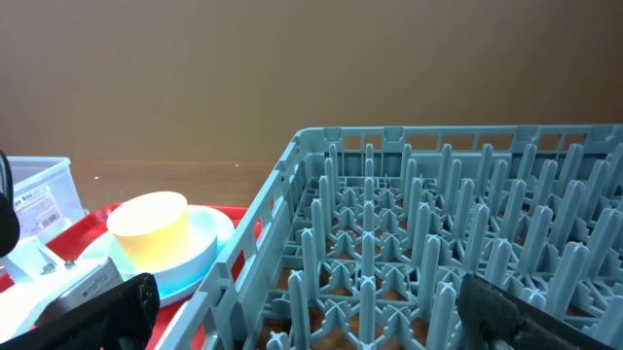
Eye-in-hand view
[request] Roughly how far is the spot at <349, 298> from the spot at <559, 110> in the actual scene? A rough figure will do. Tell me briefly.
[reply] Around 51 cm.
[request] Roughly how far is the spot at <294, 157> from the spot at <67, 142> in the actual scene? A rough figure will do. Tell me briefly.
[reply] Around 61 cm.
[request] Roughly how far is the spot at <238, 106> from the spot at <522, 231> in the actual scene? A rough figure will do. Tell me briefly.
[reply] Around 51 cm.
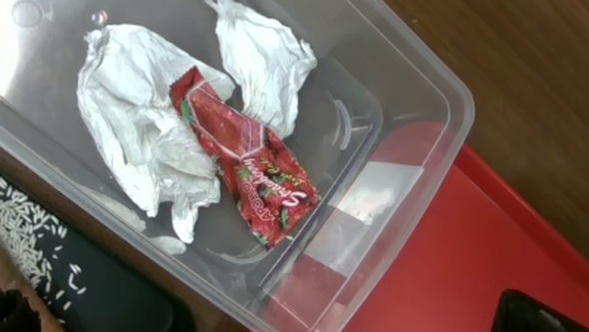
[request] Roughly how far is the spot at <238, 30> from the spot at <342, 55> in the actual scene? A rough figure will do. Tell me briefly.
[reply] Around 8 cm.
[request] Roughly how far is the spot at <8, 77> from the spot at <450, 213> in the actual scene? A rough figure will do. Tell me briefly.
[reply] Around 35 cm.
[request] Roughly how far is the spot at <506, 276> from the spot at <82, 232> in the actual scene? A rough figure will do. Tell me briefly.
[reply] Around 35 cm.
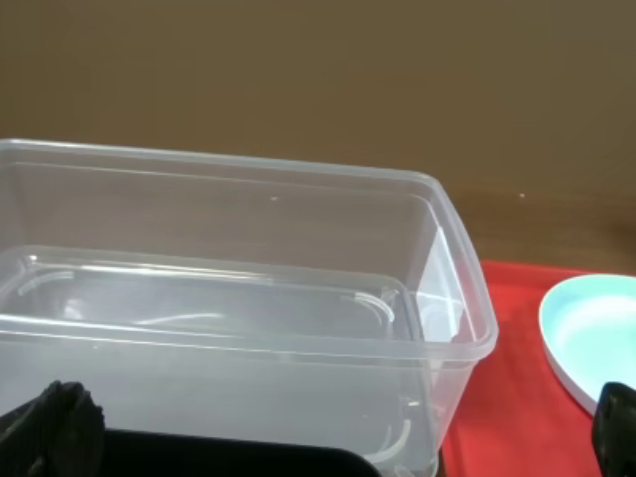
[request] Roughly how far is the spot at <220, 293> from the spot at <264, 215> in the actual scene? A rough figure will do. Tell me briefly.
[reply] Around 7 cm.
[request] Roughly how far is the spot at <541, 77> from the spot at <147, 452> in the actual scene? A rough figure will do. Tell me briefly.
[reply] Around 53 cm.
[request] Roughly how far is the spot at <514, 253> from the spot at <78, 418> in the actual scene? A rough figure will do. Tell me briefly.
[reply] Around 45 cm.
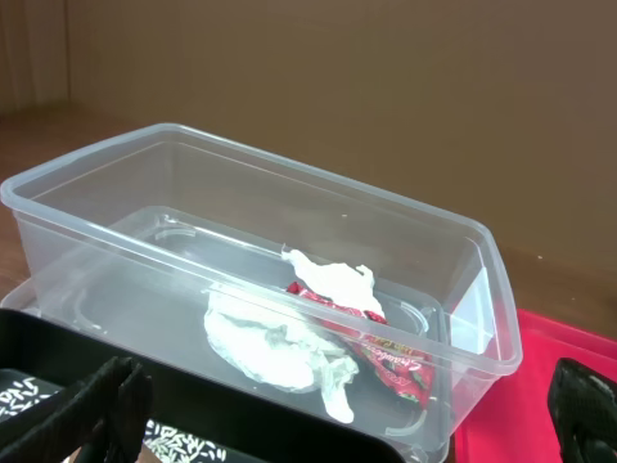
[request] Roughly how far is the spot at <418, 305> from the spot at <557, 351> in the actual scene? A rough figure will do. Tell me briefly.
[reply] Around 15 cm.
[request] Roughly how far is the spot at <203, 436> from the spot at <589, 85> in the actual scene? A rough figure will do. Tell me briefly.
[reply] Around 56 cm.
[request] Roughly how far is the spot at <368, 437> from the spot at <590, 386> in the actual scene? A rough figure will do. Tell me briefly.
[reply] Around 18 cm.
